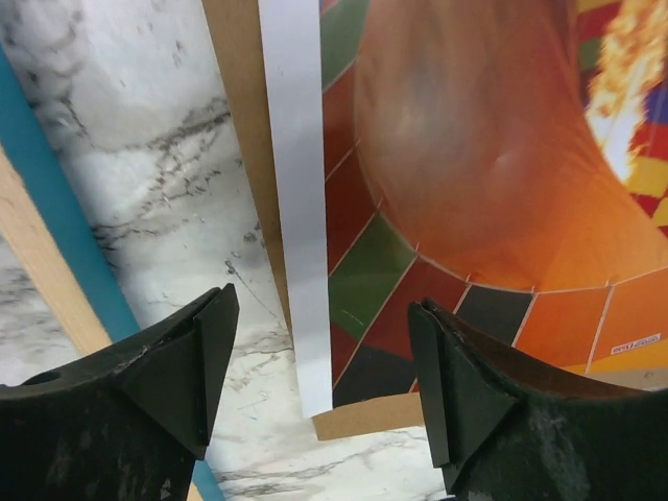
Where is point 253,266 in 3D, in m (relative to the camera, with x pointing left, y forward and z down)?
(0.034, 0.165, 0.005)

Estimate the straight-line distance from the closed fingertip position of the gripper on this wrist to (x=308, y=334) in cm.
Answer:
3.4

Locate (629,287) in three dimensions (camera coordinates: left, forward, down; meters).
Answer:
(-0.137, 0.189, 0.016)

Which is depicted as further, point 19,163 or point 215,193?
point 215,193

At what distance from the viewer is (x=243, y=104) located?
0.407 ft

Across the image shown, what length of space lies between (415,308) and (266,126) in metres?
0.08

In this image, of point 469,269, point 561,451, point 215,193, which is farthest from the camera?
point 469,269

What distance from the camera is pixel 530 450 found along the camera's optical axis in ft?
0.20

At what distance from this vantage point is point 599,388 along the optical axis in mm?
65

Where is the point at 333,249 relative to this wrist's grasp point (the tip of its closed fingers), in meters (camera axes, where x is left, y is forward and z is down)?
(-0.004, 0.007, -0.021)

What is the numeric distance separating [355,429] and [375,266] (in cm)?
12.0

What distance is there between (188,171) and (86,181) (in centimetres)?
3.4

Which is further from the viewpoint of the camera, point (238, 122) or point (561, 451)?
point (238, 122)

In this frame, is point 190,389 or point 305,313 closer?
point 190,389

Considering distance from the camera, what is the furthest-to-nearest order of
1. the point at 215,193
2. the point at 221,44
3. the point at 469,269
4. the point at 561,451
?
the point at 469,269, the point at 215,193, the point at 221,44, the point at 561,451

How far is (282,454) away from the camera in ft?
0.82

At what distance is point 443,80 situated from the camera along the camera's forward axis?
0.12 m

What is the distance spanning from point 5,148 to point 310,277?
102 mm

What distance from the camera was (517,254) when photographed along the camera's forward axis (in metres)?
0.17

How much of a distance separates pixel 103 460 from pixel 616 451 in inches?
3.08

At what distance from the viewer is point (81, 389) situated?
6.7 cm

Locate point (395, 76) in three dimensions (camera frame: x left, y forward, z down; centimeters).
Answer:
(-1.7, 12.3, -5.3)

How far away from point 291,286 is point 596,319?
15.2cm

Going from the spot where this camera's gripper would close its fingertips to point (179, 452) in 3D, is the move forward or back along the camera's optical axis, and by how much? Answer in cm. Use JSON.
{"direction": "back", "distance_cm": 4.4}

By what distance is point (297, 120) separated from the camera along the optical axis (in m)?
0.13

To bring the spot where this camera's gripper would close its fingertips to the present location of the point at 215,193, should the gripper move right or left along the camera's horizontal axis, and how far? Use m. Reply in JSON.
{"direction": "left", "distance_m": 0.037}

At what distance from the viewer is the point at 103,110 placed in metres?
0.12
